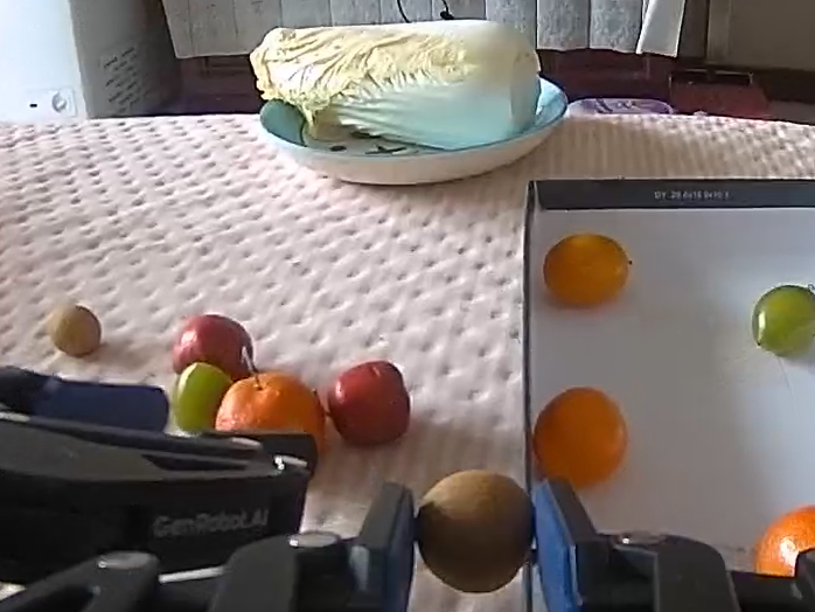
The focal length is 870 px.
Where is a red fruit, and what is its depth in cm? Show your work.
Position in the image: (367, 402)
Opposite edges: (355, 365), (382, 444)
Size in pixels = √((382 − 355)² + (444 − 365)²) = 83 px
Actual size ≈ 3.0 cm
Distance = focal length × actual size / size in pixels = 870 × 3.0 / 83 = 31.4 cm
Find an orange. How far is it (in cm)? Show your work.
Position in the image: (580, 439)
Opposite edges: (533, 437), (626, 437)
Size in pixels = 626 − 533 = 93 px
Actual size ≈ 3.1 cm
Distance = focal length × actual size / size in pixels = 870 × 3.1 / 93 = 29.0 cm
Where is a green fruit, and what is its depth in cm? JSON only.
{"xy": [788, 318], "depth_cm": 33.8}
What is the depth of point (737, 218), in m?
0.420
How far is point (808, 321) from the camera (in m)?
0.337
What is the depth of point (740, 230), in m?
0.421
